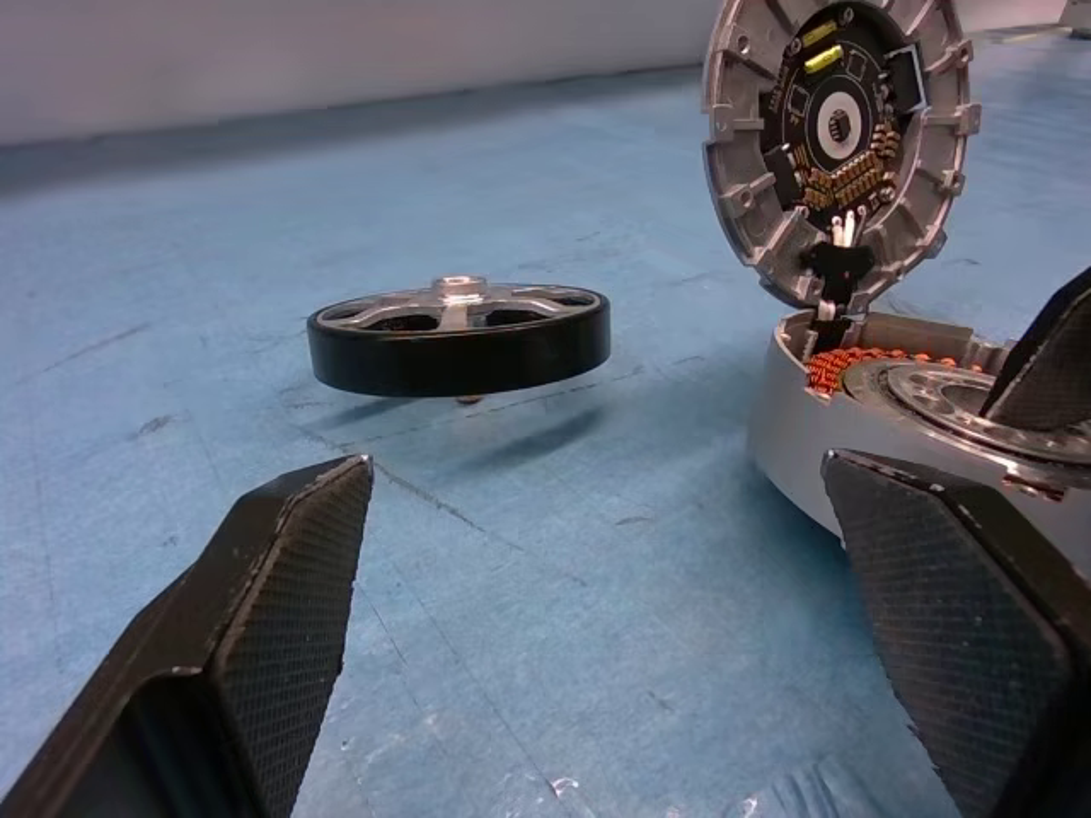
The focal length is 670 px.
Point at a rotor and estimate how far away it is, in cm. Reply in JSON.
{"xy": [457, 339], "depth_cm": 16.3}
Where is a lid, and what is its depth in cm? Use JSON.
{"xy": [837, 126], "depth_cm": 16.1}
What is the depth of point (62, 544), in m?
0.164
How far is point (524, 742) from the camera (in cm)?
11.9
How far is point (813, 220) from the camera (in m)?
0.163
